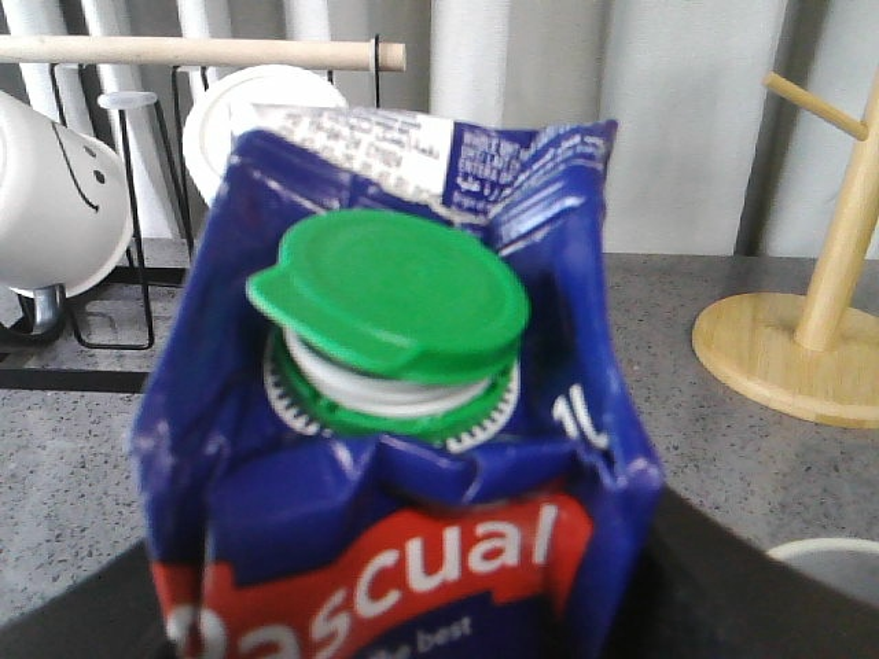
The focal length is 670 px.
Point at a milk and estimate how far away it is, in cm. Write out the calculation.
Position in the image: (400, 455)
Edge pixels: (150, 383), (624, 383)
Apparent span = 624 - 150 = 474 px
Physical span ≈ 4.7 cm
Depth = focal length × physical span / apparent span = 670 × 4.7 / 474 = 6.6 cm
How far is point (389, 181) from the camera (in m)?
0.10
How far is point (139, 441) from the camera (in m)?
0.06
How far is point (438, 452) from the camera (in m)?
0.07
